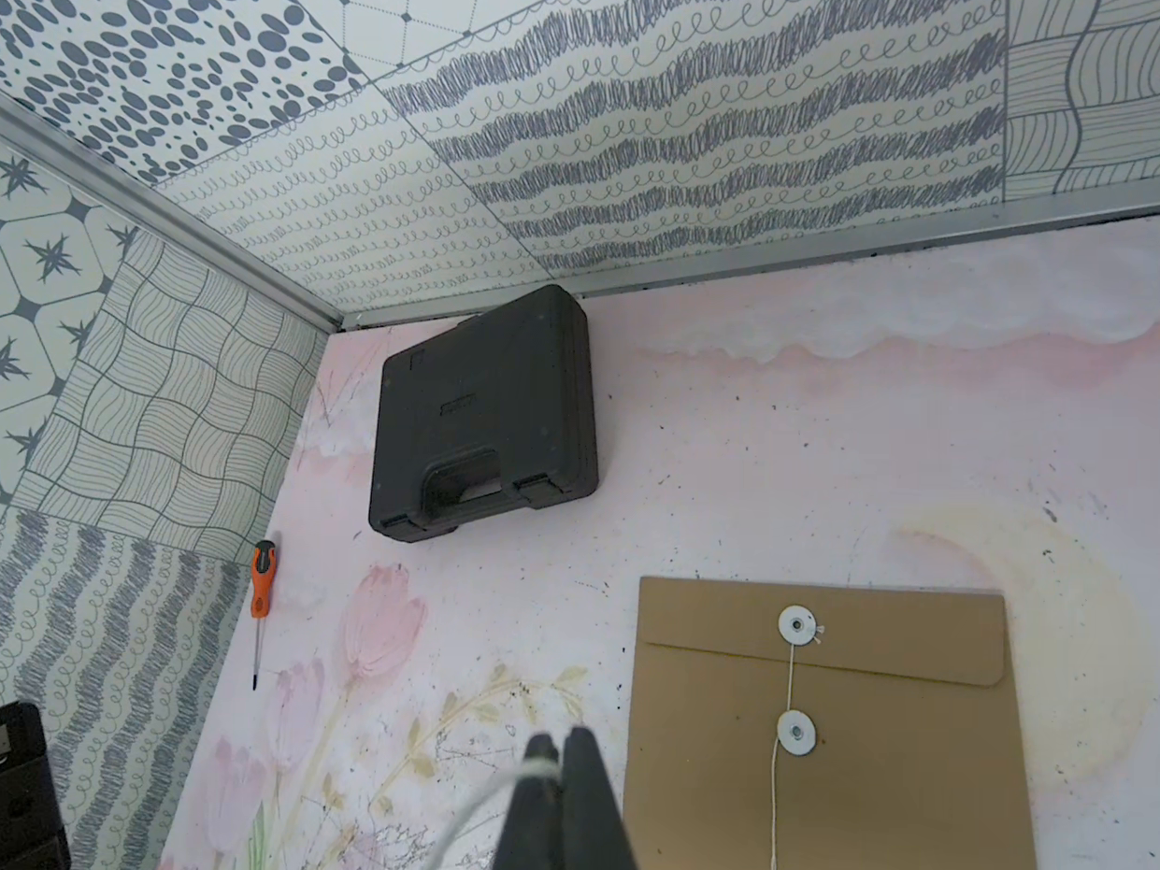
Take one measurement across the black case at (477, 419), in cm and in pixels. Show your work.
Real size ~ 18.6 cm
Opposite edges: (453, 328), (501, 511)
Size in pixels = sqrt((501 - 453)**2 + (511 - 328)**2) = 189 px
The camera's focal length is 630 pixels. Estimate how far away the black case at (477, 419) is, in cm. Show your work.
Depth = focal length * real size / size in pixels = 630 * 18.6 / 189 = 62.0 cm
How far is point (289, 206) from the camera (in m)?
0.69
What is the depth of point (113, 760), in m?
0.69
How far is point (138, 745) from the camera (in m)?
0.72
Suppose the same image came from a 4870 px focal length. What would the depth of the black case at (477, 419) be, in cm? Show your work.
Depth = focal length * real size / size in pixels = 4870 * 18.6 / 189 = 479.3 cm
